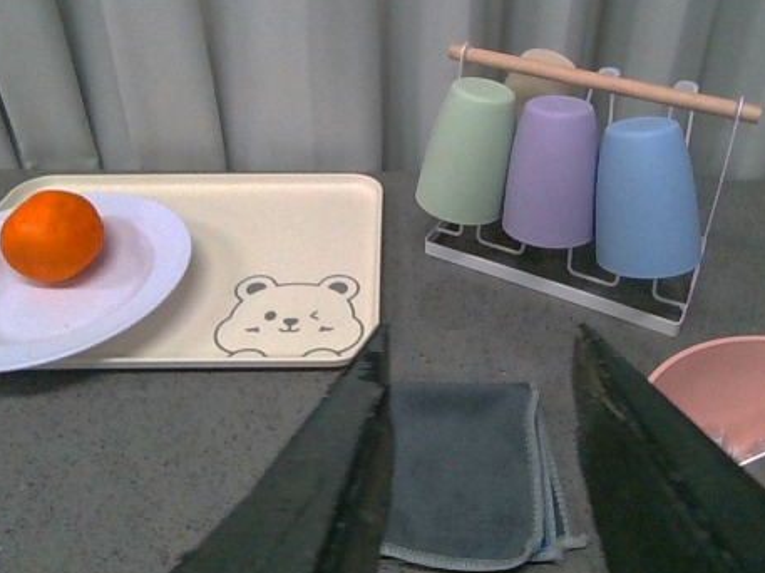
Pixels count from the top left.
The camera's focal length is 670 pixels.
What is the true 3D distance from the grey cloth @ column 476, row 505 to the orange @ column 52, row 233?
a: 18.2 cm b: 185.6 cm c: 39.4 cm d: 85.5 cm
c
Would the orange make it through a 4 cm-wide passage?
a: No b: Yes
a
Check which of the grey cloth and the orange is farther from the camera.
a: the orange b: the grey cloth
a
